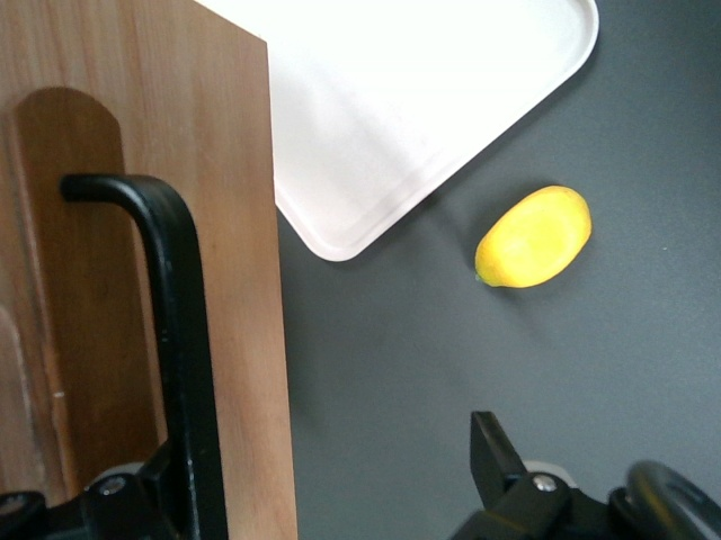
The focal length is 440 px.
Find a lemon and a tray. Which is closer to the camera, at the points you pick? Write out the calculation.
Lemon: pixel (536, 239), depth ≈ 28.1 cm
Tray: pixel (391, 90), depth ≈ 33.4 cm
Compare the depths: 28.1 < 33.4
Answer: lemon
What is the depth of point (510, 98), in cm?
30.6
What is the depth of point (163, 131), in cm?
15.0
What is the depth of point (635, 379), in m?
0.315
